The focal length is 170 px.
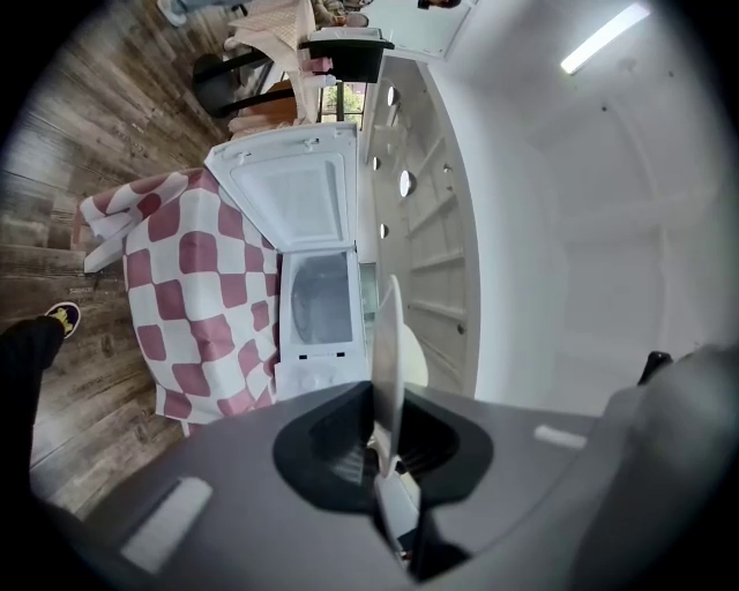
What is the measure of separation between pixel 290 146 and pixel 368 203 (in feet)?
19.049

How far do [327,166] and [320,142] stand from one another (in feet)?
0.158

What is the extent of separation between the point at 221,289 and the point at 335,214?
291 millimetres

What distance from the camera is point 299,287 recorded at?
0.513 metres

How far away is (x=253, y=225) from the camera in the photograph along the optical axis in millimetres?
372

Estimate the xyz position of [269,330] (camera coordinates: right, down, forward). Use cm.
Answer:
(-27.8, 9.8, 43.0)

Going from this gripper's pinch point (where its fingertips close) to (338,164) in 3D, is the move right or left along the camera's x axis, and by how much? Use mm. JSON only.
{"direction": "left", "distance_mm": 63}

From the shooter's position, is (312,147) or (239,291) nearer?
(312,147)

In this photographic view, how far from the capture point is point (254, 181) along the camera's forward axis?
0.801 ft

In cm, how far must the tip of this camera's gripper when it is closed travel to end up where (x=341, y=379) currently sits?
34.9

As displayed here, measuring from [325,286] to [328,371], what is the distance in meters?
0.245

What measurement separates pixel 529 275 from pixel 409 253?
4.254 m

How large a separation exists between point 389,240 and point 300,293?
5.334 m

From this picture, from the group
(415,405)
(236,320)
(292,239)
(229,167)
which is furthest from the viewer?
(292,239)

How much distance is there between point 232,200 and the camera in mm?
273

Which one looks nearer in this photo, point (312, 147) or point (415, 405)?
point (415, 405)

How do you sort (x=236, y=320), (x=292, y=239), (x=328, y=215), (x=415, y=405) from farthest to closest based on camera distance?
(x=292, y=239) > (x=328, y=215) > (x=236, y=320) > (x=415, y=405)

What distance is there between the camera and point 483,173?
145.8 cm

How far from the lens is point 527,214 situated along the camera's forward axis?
5.101 ft

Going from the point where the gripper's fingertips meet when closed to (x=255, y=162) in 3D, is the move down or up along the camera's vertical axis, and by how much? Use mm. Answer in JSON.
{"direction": "up", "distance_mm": 266}

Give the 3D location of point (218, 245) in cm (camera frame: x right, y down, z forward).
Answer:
(-27.9, -9.0, 25.2)

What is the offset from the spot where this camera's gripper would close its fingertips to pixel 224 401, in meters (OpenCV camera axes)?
(-0.271, 0.137, 0.117)

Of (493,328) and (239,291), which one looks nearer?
(239,291)

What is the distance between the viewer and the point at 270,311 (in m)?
0.454

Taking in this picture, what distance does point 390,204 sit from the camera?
17.035 feet

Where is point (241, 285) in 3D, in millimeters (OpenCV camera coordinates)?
(-280, -20, 325)

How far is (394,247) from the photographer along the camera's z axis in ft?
18.227
